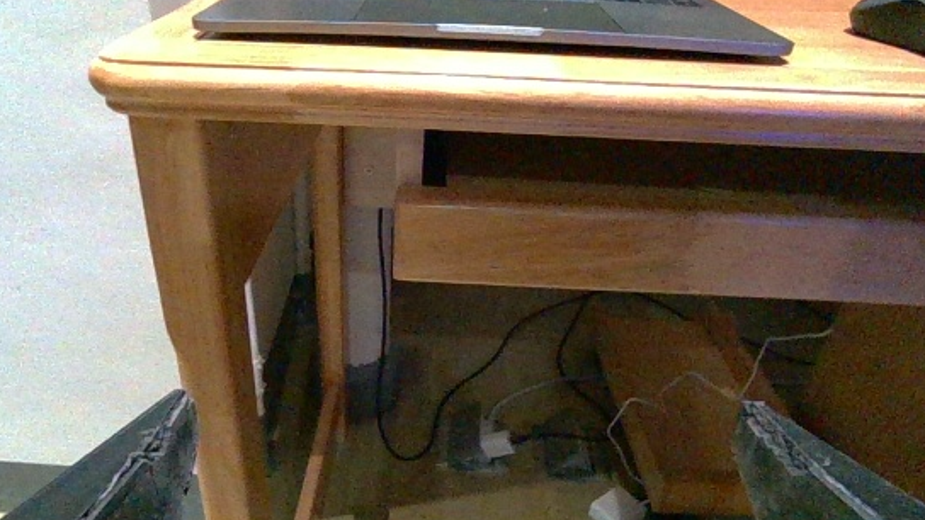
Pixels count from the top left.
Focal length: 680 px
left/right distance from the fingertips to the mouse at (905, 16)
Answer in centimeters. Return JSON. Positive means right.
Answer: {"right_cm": 27.1}
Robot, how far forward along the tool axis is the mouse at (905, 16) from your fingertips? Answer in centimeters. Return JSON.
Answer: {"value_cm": 31.9}
